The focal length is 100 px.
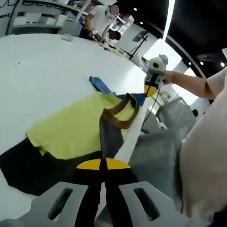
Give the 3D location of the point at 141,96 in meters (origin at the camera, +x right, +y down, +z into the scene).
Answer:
(0.104, -0.060, 0.349)

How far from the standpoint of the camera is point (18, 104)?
17.9cm

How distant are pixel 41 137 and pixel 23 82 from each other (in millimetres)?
213

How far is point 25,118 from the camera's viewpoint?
0.588 ft

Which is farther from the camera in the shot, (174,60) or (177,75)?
(174,60)

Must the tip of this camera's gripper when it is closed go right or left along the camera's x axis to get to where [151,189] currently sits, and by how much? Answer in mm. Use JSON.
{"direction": "right", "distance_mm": 44}

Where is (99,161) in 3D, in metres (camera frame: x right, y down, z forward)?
(-0.013, 0.051, 0.096)

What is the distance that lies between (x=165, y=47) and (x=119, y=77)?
18.123ft

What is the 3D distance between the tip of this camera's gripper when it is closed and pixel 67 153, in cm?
12.7

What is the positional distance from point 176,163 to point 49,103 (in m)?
0.442

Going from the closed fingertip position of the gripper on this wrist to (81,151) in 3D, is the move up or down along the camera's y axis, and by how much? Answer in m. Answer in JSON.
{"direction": "down", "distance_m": 0.046}

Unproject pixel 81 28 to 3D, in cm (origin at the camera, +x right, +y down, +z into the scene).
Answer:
(-65.2, -192.5, 157.7)

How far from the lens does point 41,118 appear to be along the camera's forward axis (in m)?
0.212

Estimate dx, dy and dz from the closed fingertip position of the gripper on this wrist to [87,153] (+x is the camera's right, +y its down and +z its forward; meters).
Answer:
(-0.049, 0.052, 0.110)

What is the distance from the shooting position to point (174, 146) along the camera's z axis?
29.9cm

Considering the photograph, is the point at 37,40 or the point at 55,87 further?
the point at 37,40

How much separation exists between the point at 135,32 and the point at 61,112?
5.758 meters

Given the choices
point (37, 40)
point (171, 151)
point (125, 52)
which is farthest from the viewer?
point (125, 52)

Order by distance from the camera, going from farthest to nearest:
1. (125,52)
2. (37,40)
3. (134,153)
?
(125,52), (37,40), (134,153)

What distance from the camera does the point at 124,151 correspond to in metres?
0.320

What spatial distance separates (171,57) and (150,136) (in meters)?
5.838

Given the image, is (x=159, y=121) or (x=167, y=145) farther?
(x=159, y=121)

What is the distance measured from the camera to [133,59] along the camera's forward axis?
294.4 centimetres

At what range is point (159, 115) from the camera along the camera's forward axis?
134.9 cm

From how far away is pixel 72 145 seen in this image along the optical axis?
22.4 centimetres

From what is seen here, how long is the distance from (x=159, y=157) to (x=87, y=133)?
248mm

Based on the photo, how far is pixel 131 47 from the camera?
4.337 m
